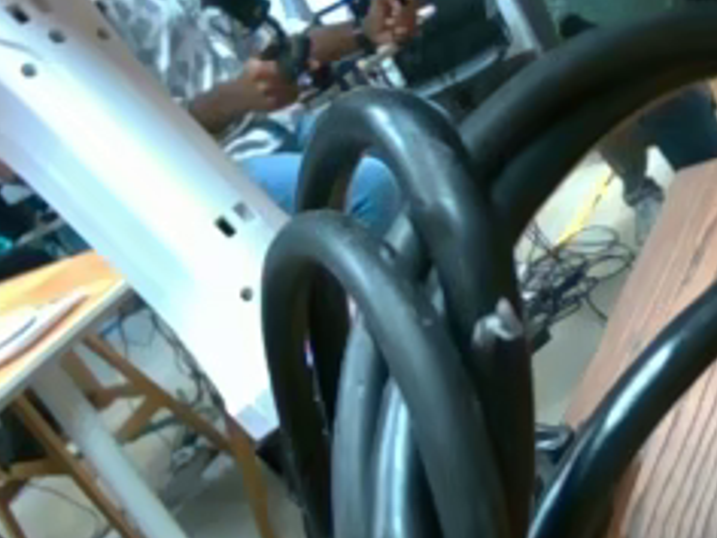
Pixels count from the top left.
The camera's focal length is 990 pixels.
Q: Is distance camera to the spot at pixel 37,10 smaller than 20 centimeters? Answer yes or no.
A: No.
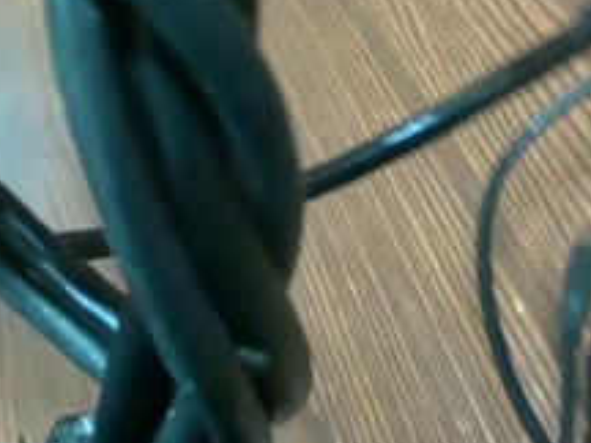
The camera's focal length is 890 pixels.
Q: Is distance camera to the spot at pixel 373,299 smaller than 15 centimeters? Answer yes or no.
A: No.
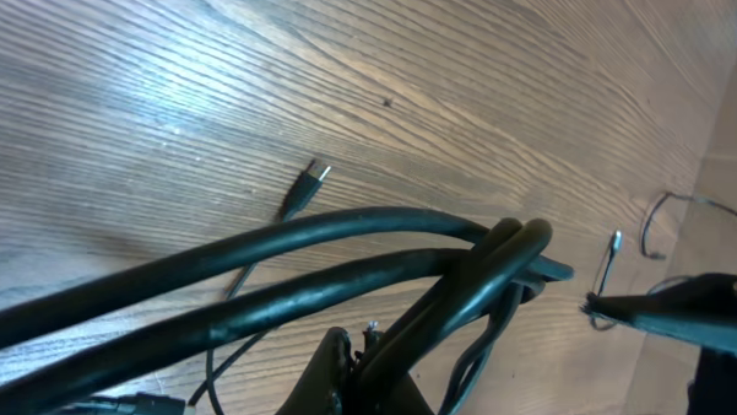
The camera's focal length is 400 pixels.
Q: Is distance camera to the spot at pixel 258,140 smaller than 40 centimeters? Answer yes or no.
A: Yes.
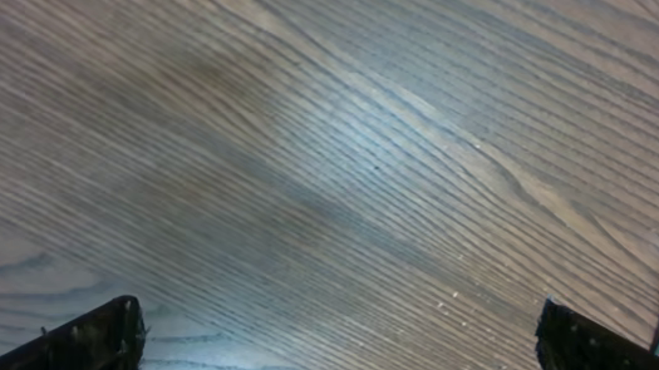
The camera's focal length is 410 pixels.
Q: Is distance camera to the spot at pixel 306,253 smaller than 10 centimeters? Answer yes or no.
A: No.
